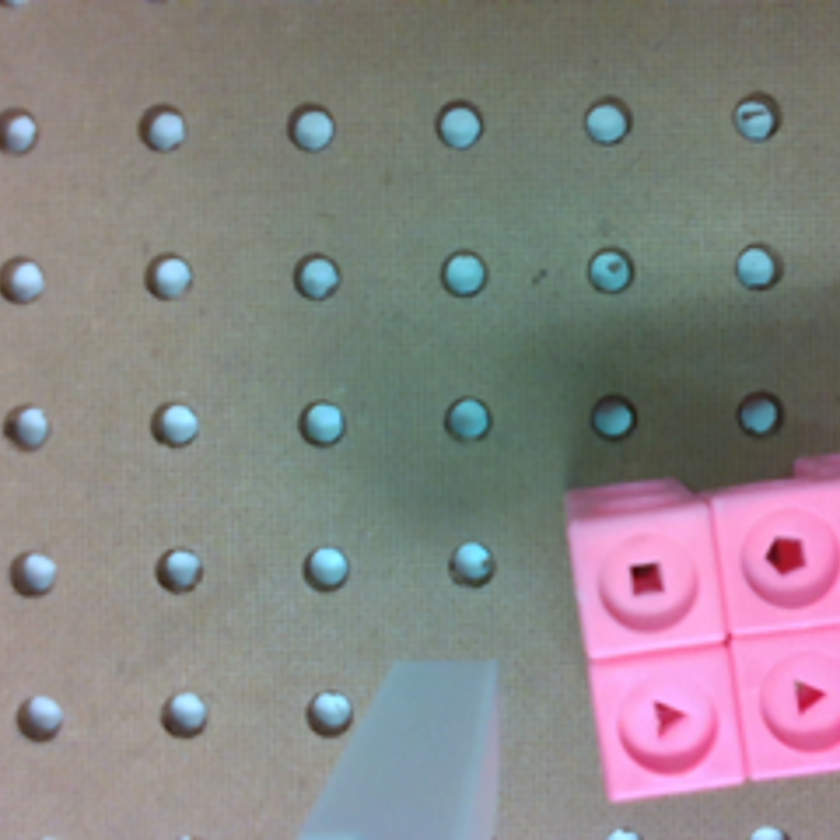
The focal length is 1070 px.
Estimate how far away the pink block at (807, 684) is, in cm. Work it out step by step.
Real size ≈ 1.9 cm
Endpoints: (800, 632), (820, 771)
Apparent size = √((820 - 800)² + (771 - 632)²) = 140 px
Depth = focal length × real size / apparent size = 1070 × 1.9 / 140 = 14.5 cm
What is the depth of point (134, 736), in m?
0.188
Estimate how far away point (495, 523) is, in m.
0.186
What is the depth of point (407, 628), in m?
0.187
